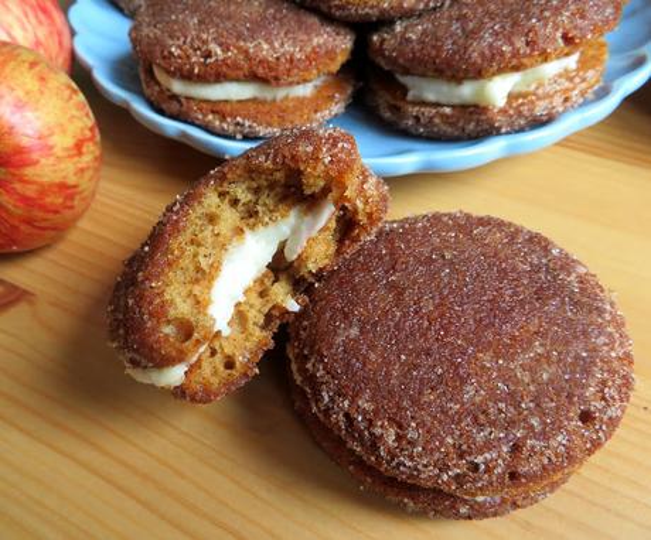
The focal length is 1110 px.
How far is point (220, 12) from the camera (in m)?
0.31
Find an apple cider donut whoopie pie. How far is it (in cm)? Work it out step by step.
Pixel: (460, 364)
Endpoints: (287, 349), (630, 378)
Size in the image = sqrt((630 - 287)**2 + (378 - 349)**2) = 344 px
True size ~ 7.1 cm
Distance from the camera = focal length * true size / size in the image = 1110 * 7.1 / 344 = 22.9 cm
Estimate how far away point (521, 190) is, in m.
0.30
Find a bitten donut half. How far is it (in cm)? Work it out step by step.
Pixel: (239, 262)
Endpoints: (129, 372), (355, 146)
Size in the image = sqrt((355 - 129)**2 + (372 - 146)**2) = 320 px
True size ~ 7.1 cm
Distance from the camera = focal length * true size / size in the image = 1110 * 7.1 / 320 = 24.6 cm
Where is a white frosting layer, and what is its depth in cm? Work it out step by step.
Pixel: (245, 276)
Endpoints: (147, 383), (323, 200)
Size in the image = sqrt((323 - 147)**2 + (383 - 200)**2) = 254 px
True size ~ 5.8 cm
Distance from the camera = focal length * true size / size in the image = 1110 * 5.8 / 254 = 25.3 cm
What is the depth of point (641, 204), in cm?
29.5
